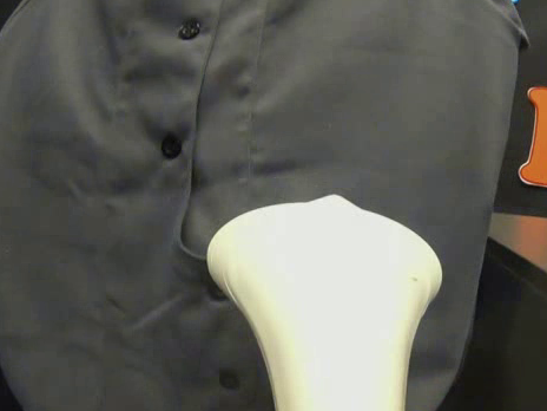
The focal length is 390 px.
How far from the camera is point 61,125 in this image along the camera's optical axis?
0.834 feet

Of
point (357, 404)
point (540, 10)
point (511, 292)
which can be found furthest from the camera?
point (540, 10)

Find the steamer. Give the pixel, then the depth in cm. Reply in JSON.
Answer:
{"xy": [327, 301], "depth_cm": 12.1}

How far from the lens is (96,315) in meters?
0.257

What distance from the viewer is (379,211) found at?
23.9 cm

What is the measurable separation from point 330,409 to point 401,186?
176mm

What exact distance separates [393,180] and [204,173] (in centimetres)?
12.1

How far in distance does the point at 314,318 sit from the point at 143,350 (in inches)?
7.53

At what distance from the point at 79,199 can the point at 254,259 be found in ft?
0.597

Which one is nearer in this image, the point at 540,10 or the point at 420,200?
the point at 420,200

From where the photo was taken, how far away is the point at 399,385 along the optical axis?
107mm

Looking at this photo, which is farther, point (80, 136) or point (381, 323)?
point (80, 136)

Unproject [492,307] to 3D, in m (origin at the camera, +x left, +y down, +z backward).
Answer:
(-0.167, 0.086, -0.253)

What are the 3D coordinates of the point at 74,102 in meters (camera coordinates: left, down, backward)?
(0.151, -0.094, -0.255)

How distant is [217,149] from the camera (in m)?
0.247

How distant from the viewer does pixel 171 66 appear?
247mm

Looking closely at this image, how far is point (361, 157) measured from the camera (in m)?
0.241

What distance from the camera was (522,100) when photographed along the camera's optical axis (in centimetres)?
86.7
